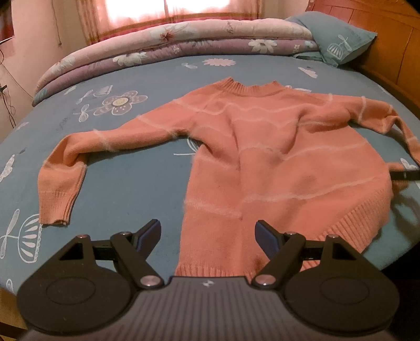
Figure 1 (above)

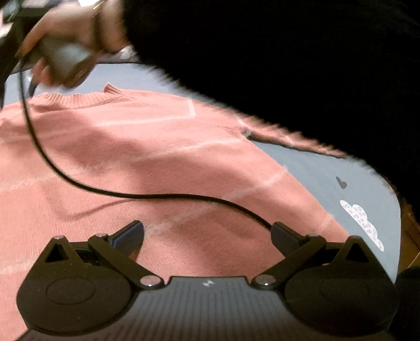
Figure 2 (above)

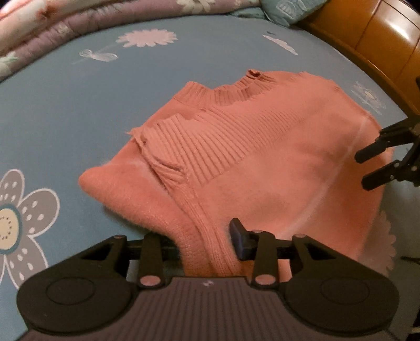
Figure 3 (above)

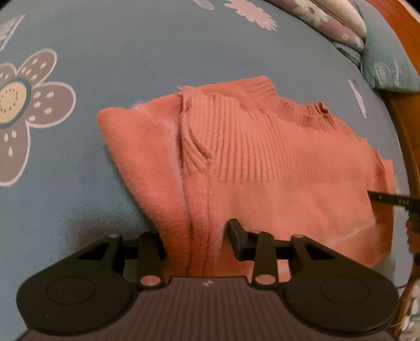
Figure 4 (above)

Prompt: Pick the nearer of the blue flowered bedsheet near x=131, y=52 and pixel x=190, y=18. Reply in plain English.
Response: Looks like the blue flowered bedsheet near x=131, y=52.

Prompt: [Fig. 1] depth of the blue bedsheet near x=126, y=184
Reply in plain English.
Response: The blue bedsheet near x=126, y=184 sits about 30.6 cm away.

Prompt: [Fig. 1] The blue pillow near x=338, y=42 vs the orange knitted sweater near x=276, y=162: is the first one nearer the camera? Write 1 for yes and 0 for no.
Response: 0

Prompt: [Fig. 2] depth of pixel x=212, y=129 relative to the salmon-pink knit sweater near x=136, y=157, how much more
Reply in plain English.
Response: 11.3 cm, approximately.

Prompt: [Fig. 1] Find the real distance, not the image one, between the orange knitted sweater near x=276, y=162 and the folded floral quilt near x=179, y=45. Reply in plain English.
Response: Close to 90.0 cm.

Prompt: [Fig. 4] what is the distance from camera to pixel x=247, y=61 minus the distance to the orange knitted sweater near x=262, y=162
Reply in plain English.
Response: It's 7.1 cm farther away.

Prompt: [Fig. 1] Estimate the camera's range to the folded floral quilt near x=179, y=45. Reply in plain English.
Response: Its depth is about 83.9 cm.

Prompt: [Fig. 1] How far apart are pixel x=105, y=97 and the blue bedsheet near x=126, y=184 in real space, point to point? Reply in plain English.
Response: Around 46.2 cm.

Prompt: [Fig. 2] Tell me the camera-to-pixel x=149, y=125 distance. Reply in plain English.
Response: Around 29.5 cm.

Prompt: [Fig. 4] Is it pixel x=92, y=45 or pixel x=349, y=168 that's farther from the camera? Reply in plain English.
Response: I'd go with pixel x=349, y=168.

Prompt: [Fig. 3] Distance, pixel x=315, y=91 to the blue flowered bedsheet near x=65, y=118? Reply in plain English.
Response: That's roughly 42.0 cm.

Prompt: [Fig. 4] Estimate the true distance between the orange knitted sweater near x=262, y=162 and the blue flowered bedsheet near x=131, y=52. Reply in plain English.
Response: My estimate is 18.8 cm.

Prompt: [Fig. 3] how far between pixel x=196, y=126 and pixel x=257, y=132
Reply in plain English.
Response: 6.9 cm

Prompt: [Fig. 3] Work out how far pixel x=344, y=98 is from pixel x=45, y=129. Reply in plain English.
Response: The distance is about 54.2 cm.

